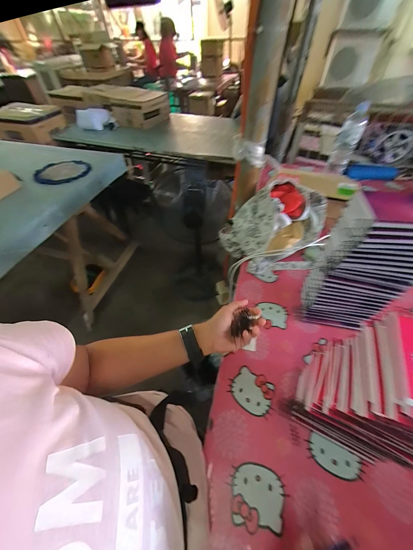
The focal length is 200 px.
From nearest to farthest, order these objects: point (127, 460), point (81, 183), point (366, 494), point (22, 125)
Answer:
1. point (127, 460)
2. point (366, 494)
3. point (81, 183)
4. point (22, 125)

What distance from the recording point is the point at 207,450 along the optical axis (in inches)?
13.64

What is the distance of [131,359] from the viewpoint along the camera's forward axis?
0.323 meters

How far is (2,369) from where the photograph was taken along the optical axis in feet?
0.474

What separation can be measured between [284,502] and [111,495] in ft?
1.030

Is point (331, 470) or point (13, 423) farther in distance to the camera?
point (331, 470)

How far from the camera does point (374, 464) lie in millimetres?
325

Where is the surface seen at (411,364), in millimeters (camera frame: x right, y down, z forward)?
(165, 72, 161)

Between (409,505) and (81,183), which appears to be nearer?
(409,505)

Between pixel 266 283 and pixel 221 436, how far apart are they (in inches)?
14.36

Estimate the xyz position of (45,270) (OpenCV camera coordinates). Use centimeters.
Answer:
(-126.2, -3.6, 156.3)

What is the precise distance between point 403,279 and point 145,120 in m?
2.232

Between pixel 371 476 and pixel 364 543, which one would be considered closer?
pixel 364 543

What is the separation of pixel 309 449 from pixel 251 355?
0.174 m

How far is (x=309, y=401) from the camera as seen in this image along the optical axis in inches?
11.08

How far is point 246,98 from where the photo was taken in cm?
48.5

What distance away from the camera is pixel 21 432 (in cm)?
13.1

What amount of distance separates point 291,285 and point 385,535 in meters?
0.434

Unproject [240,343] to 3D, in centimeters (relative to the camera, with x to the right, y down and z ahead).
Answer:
(6.4, 12.8, 37.0)

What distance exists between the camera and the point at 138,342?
13.57 inches

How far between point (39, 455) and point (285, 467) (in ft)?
1.209

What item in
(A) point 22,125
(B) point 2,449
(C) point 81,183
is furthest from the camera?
(A) point 22,125

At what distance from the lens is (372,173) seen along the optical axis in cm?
87.9
